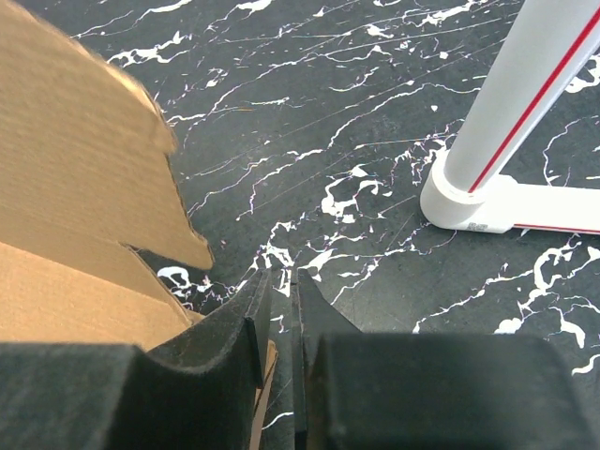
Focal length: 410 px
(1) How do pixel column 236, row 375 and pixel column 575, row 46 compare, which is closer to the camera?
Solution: Of pixel column 236, row 375 and pixel column 575, row 46, the lower depth value goes to pixel column 236, row 375.
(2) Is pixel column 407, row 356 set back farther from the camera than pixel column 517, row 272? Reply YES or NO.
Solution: NO
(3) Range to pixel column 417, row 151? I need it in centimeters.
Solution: Pixel column 417, row 151 has a depth from the camera of 27.1 centimetres.
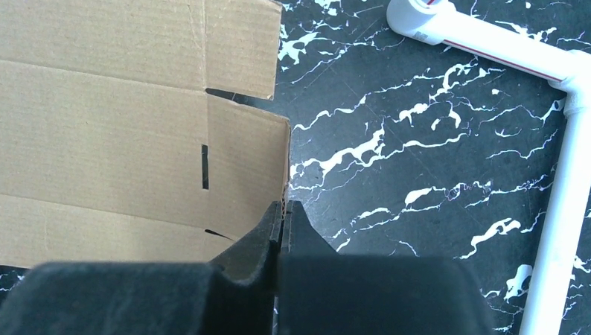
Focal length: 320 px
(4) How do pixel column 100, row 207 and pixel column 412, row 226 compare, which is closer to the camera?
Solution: Of pixel column 100, row 207 and pixel column 412, row 226, the lower depth value goes to pixel column 100, row 207.
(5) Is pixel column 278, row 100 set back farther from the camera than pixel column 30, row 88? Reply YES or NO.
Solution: YES
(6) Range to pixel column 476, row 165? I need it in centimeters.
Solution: Pixel column 476, row 165 has a depth from the camera of 28.3 centimetres.
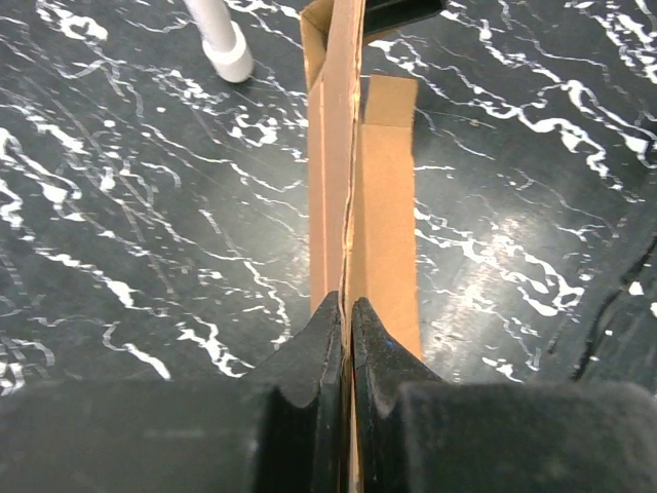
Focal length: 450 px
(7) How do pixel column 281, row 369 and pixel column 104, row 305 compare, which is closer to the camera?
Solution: Of pixel column 281, row 369 and pixel column 104, row 305, the lower depth value goes to pixel column 281, row 369.
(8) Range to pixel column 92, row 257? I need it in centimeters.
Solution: Pixel column 92, row 257 has a depth from the camera of 40.7 centimetres.
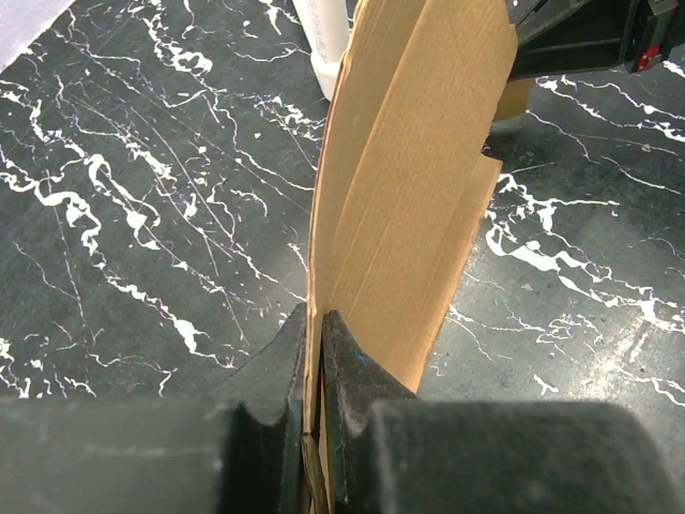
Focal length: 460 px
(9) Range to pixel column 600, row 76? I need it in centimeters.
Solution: Pixel column 600, row 76 has a depth from the camera of 35.3 centimetres.
